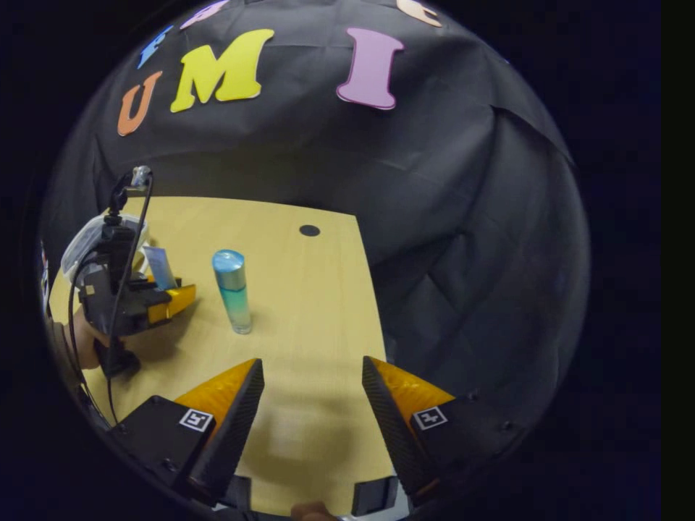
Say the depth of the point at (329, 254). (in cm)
around 59 cm
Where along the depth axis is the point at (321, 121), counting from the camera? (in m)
around 0.57 m
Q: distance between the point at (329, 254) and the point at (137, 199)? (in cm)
around 76 cm
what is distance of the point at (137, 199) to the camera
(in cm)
around 60 cm
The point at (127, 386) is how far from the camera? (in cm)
around 18 cm
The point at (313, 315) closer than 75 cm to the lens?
yes
